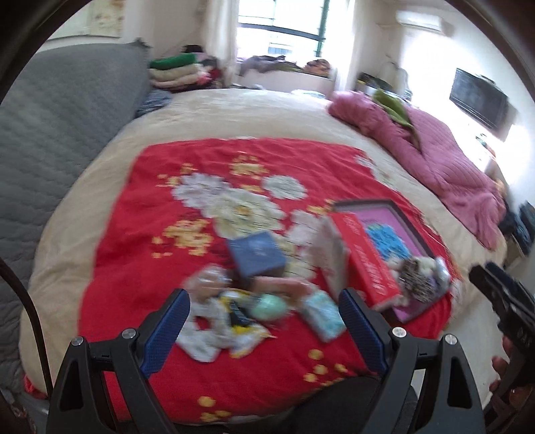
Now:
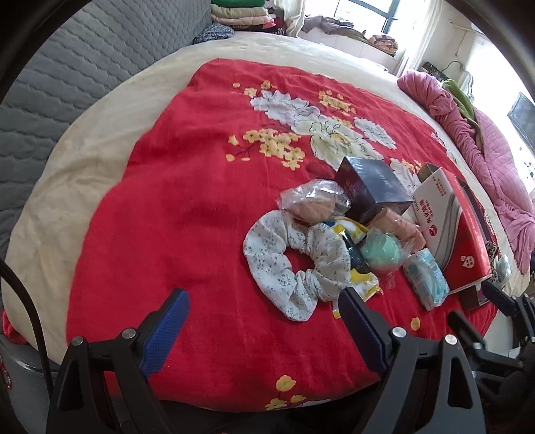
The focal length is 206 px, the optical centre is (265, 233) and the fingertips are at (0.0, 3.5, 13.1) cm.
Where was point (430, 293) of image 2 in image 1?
[322, 329]
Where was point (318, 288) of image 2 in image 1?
[214, 340]
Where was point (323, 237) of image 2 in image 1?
[211, 307]
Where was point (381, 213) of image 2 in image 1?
[254, 281]
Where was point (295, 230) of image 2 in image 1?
[198, 304]
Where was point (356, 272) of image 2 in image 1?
[239, 327]
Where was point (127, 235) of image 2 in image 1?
[102, 318]
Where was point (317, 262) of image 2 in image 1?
[211, 324]
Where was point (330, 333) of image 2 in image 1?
[233, 368]
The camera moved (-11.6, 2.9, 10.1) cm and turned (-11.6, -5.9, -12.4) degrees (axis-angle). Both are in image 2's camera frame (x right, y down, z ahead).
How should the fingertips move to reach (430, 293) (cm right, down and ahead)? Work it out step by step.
Same point in image 1: (322, 329)
Lens distortion: too large to triangulate
Depth by eye ≈ 18.0 cm
Right of the camera ≈ 19.7 cm
Down from the camera ≈ 7.2 cm
Offset = (right, down, depth) - fingertips = (19.7, 7.2, 18.0) - (0.0, 3.5, 13.1) = (19.7, 3.7, 4.9) cm
Between the fingers? no
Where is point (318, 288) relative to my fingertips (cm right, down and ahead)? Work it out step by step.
Same point in image 1: (214, 340)
Lens distortion: too large to triangulate
Depth by eye ≈ 17.9 cm
Right of the camera ≈ 4.8 cm
Down from the camera ≈ 5.0 cm
Offset = (right, down, depth) - fingertips = (4.8, 5.0, 17.9) - (0.0, 3.5, 13.1) = (4.8, 1.5, 4.8) cm
Between the fingers? no
